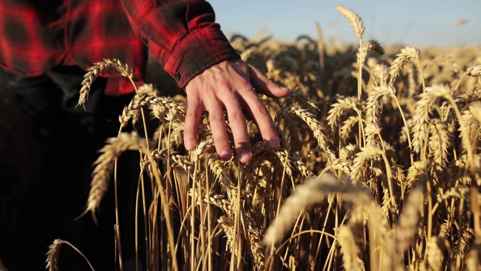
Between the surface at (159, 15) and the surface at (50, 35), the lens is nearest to the surface at (159, 15).
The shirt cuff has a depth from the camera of 693 mm.
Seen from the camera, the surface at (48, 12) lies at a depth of 919 mm.
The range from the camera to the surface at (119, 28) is 958 mm.
